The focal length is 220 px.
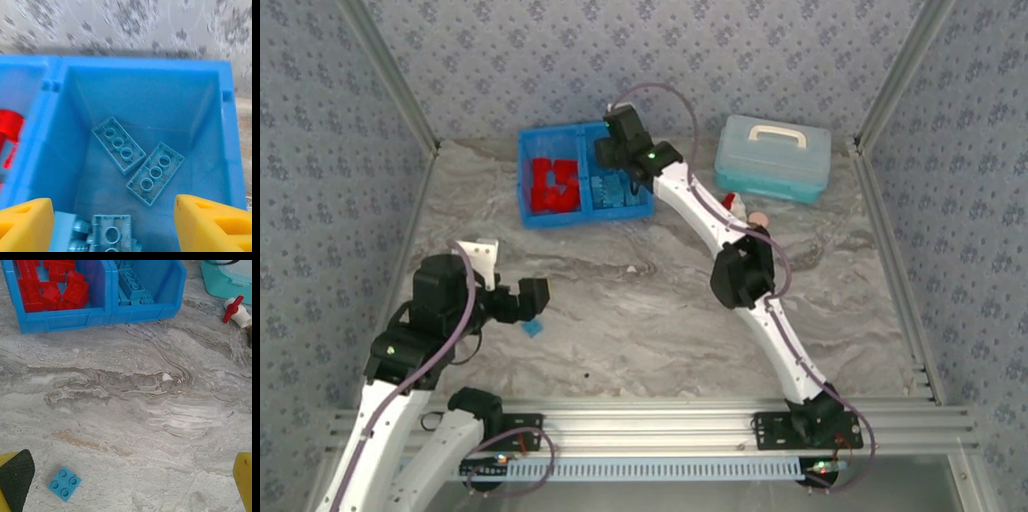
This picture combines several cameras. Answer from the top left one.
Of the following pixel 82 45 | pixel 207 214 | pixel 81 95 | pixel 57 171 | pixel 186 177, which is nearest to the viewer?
pixel 207 214

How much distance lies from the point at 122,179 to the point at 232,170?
13.7 cm

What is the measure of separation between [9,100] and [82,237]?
18.7 centimetres

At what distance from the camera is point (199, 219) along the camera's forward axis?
0.072 m

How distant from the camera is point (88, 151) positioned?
0.916 feet

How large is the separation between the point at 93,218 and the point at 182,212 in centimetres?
12.6

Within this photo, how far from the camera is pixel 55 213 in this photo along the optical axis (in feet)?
0.614

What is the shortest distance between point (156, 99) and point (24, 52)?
0.803 feet

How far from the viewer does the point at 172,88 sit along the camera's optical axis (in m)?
0.214

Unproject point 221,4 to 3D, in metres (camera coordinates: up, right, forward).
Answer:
(0.117, 0.092, 0.218)

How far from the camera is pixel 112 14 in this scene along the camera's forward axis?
252mm

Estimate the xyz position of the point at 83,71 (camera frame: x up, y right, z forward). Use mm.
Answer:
(51, -40, 208)

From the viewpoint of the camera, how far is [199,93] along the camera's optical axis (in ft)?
0.705

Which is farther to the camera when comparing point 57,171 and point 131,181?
point 131,181

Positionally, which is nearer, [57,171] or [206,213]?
[206,213]

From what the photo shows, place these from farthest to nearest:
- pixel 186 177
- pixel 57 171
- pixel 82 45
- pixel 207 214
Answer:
pixel 82 45, pixel 186 177, pixel 57 171, pixel 207 214

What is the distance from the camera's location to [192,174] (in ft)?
0.832

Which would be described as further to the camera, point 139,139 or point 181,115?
point 139,139

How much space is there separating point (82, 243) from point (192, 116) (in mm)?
167

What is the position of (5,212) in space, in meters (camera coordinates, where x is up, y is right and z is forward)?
(-0.030, -0.041, 0.074)

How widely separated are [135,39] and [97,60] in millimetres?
96

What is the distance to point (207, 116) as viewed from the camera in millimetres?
213

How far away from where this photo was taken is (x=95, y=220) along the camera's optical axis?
193 millimetres
